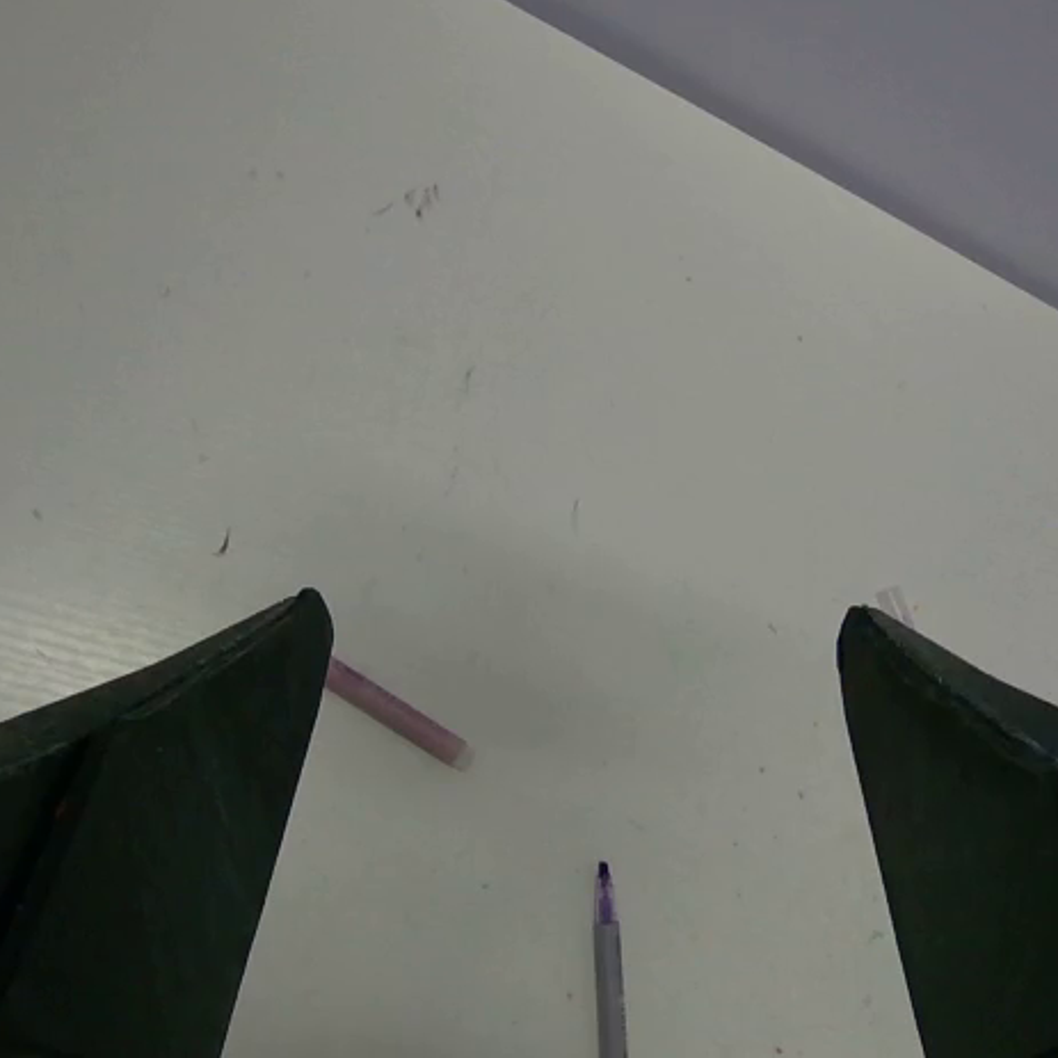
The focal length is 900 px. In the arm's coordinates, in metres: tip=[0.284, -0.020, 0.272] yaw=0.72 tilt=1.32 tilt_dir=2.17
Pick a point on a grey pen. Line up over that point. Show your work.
Grey pen: at (608, 933)
Going straight down, the gripper lands at: (321, 784)
Gap right in the image ≈ 0.130 m
Gap up in the image ≈ -0.055 m
Image right, in the arm's axes = (cos(yaw), sin(yaw)) = (cos(0.72), sin(0.72)) = (0.752, 0.659)
Image up, in the arm's axes = (-sin(yaw), cos(yaw)) = (-0.659, 0.752)
Move = gap right × image right + gap up × image up = 0.130 × (0.752, 0.659) + (-0.055) × (-0.659, 0.752) = (0.134, 0.044) m
Target = tip + move = (0.284, -0.020) + (0.134, 0.044) = (0.418, 0.024) m
Length of the move = √(0.134² + 0.044²) = 0.141 m
Lined up before moving (within 0.02 m)? 0.141 ≥ 0.02, so no
